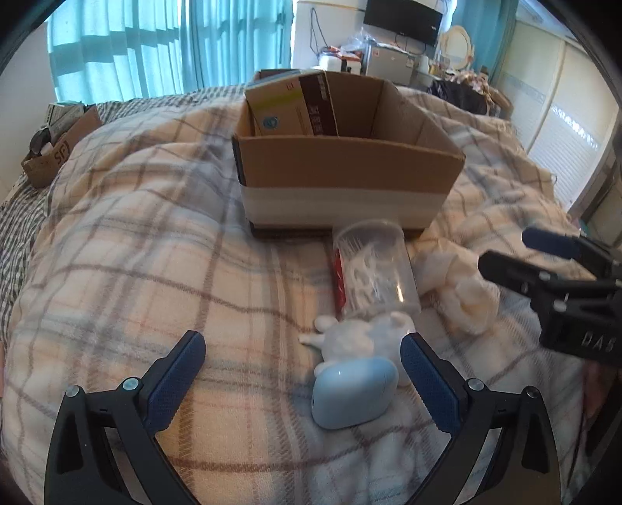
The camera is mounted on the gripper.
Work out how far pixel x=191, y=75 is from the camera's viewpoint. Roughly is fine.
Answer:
Roughly 56 in
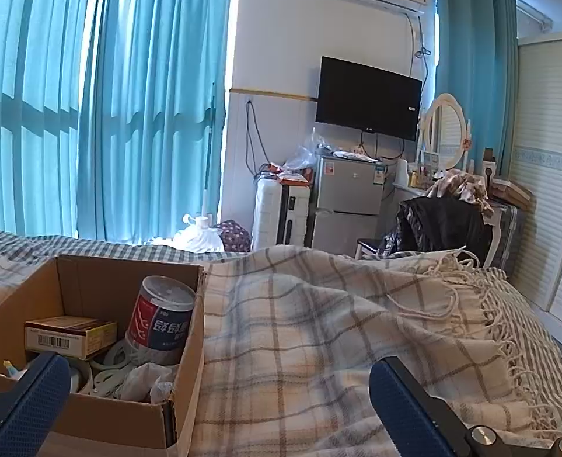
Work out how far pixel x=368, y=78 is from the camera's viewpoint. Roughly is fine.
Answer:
Roughly 86 in
